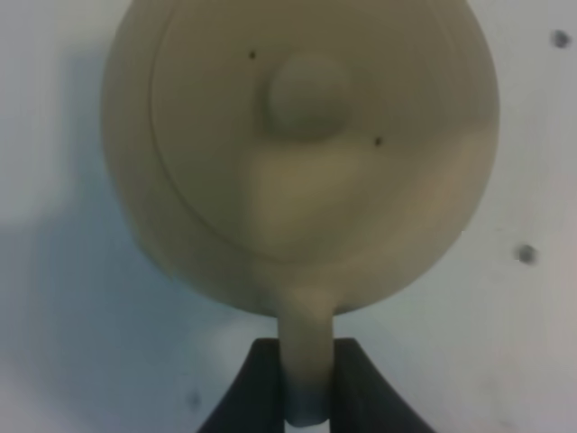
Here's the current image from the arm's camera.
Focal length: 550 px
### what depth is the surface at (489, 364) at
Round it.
25 centimeters.

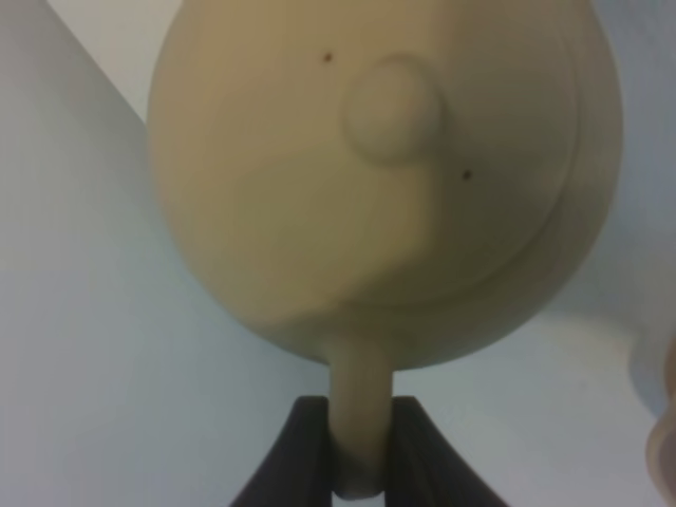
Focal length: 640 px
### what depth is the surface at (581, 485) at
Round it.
28 centimeters.

